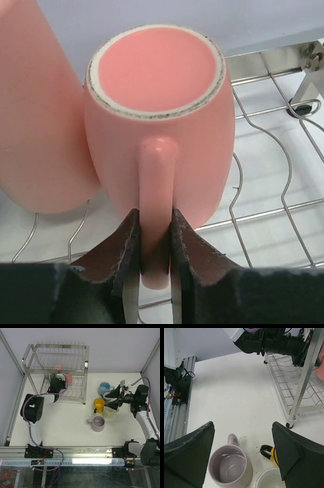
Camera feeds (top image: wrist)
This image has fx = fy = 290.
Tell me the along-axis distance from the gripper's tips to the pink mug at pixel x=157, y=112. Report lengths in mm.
11
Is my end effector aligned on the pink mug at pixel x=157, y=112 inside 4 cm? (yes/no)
no
